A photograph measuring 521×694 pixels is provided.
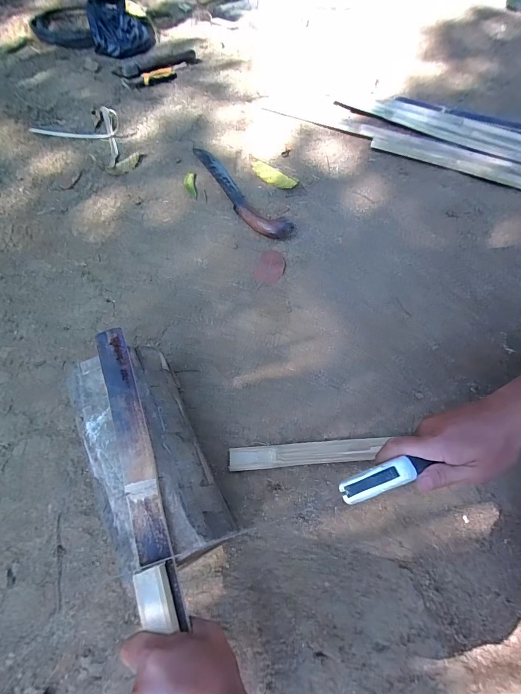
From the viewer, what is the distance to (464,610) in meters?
0.433

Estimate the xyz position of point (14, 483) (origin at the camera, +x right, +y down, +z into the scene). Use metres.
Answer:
(-0.370, 0.206, 0.498)

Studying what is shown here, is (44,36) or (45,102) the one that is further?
(44,36)

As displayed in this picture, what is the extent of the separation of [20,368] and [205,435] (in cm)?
36.3

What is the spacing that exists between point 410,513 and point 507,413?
0.222 meters

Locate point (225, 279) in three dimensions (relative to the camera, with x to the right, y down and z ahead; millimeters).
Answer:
(-72, -137, 676)

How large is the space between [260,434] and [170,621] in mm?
269

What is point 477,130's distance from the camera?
33.77 inches

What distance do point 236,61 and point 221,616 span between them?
1.561 meters

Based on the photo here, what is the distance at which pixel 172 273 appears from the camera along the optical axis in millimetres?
684

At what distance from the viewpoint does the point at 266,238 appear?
72.4cm

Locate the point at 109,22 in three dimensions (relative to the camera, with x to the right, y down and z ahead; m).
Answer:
(-0.572, -1.229, 1.251)

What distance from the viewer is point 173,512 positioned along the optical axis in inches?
14.52

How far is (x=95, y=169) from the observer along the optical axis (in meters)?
0.850

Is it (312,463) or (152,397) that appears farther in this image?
(312,463)

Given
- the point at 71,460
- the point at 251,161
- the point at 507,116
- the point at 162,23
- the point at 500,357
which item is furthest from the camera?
the point at 162,23

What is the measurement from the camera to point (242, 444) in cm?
52.8

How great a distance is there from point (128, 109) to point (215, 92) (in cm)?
28.0

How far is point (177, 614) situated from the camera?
1.035ft

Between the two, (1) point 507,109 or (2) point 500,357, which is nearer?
(2) point 500,357

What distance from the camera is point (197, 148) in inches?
34.94

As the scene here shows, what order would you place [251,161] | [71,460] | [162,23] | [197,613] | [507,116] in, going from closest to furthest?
1. [197,613]
2. [71,460]
3. [251,161]
4. [507,116]
5. [162,23]

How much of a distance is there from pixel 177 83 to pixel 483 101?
93.9cm
